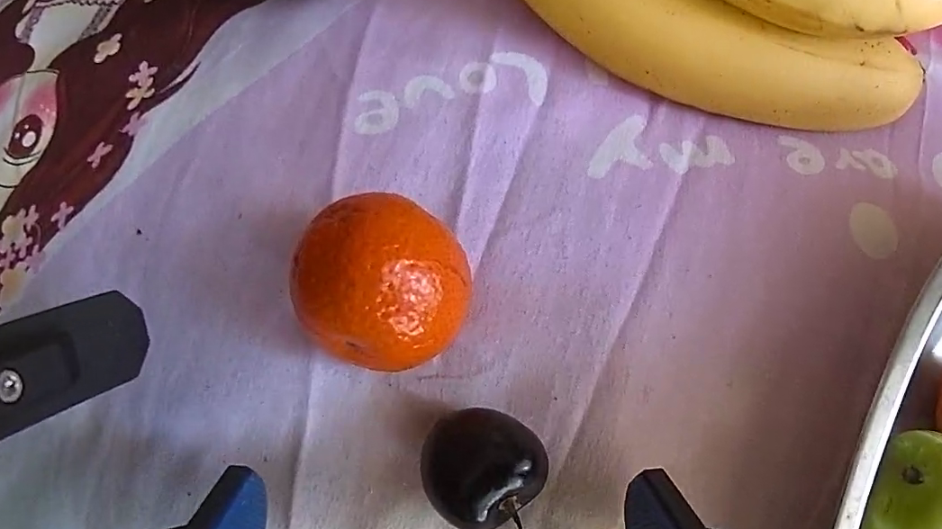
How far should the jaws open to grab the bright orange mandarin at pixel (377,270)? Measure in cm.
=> 4
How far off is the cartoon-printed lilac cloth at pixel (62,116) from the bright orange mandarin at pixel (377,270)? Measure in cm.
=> 16
